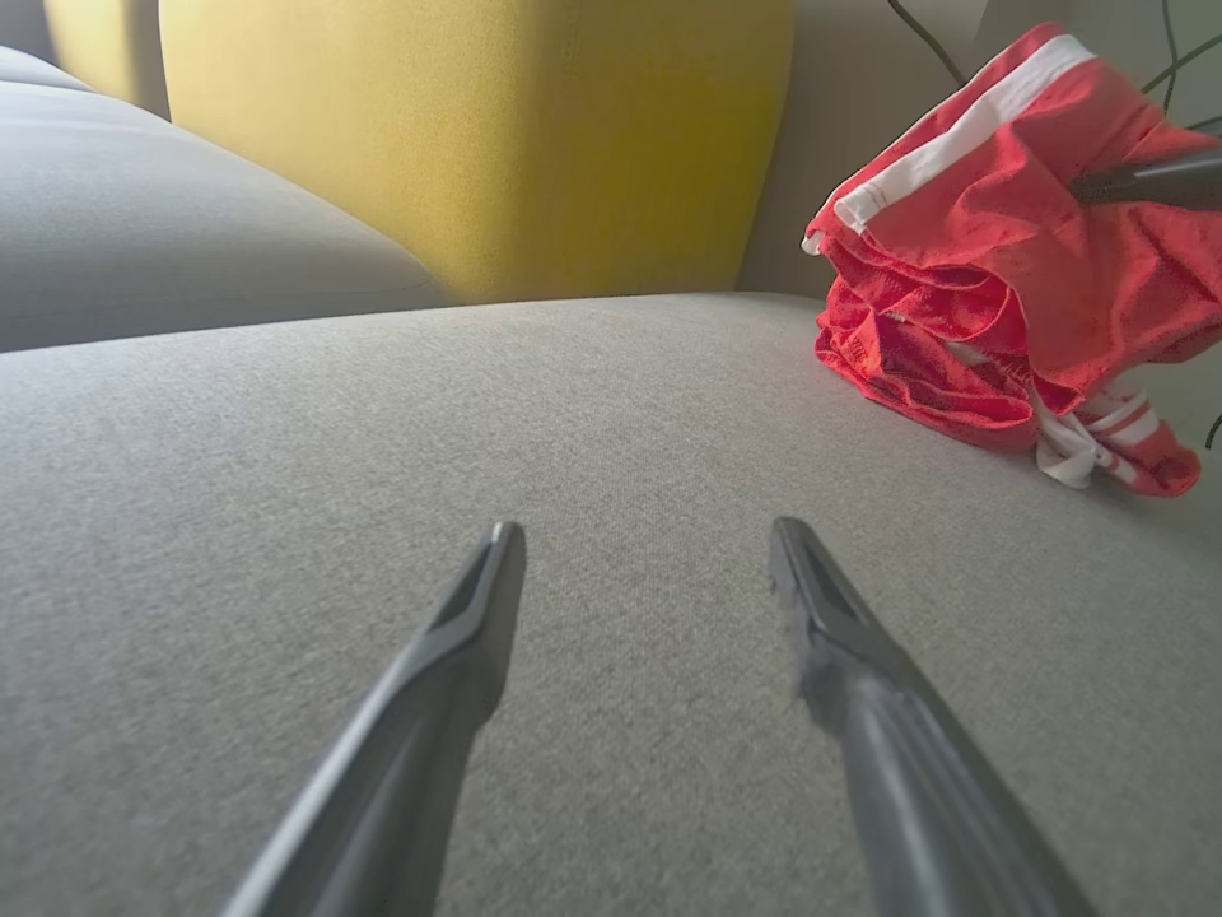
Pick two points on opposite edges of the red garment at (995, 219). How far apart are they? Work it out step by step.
Actual size ≈ 15.0 cm
Edge pixels: (916, 123), (1120, 372)
Size in the image = √((1120 - 916)² + (372 - 123)²) = 322 px
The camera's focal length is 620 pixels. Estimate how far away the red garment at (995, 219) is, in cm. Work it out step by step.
Distance = focal length × actual size / size in the image = 620 × 15.0 / 322 = 28.9 cm
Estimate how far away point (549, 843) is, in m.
0.107
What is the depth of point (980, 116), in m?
0.273
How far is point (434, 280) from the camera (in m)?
0.545
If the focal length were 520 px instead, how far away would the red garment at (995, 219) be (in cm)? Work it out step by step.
Distance = focal length × actual size / size in the image = 520 × 15.0 / 322 = 24.2 cm
